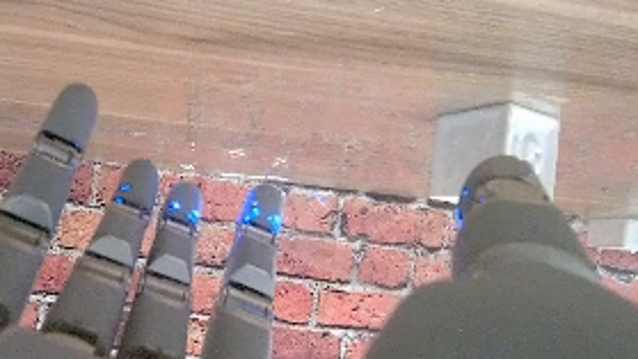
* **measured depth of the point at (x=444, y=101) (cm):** 35.6
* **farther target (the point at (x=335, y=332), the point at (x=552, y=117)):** point at (x=335, y=332)
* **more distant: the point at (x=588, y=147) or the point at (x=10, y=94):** point at (x=588, y=147)
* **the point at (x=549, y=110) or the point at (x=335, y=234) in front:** point at (x=549, y=110)
